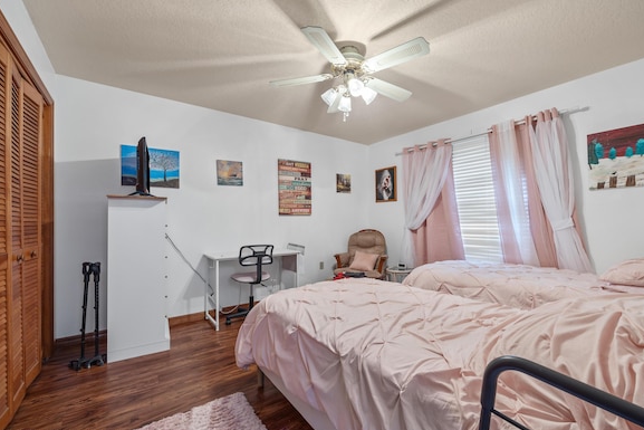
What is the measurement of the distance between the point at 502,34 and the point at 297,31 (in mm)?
1556

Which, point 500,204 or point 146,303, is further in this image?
point 500,204

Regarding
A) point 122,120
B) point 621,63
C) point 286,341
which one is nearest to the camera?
point 286,341

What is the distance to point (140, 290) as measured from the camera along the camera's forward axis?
2.66 metres

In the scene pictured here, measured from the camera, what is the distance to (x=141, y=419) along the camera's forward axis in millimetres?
1785

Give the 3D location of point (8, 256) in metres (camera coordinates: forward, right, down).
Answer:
(1.74, -1.83, 0.24)

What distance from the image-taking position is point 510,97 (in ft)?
10.5

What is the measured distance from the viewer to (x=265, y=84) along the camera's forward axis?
117 inches

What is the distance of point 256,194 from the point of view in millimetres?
4023

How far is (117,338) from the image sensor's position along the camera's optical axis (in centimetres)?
255

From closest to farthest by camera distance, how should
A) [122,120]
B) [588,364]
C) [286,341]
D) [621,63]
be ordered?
[588,364]
[286,341]
[621,63]
[122,120]

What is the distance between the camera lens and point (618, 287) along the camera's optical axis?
2.04 meters

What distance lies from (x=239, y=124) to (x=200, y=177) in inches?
35.2

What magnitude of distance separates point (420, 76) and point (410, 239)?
2344 millimetres

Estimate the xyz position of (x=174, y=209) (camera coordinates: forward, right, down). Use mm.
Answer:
(3457, -1741, -62)

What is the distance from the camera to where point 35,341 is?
2274 mm

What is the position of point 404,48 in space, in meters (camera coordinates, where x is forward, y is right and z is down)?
(1.86, 0.55, -1.10)

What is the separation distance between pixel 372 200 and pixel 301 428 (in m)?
3.92

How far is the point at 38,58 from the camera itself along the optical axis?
2.34 meters

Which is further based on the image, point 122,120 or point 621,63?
point 122,120

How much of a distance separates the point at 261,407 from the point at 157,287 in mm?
1554

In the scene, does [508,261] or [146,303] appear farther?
[508,261]

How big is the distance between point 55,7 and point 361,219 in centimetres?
426
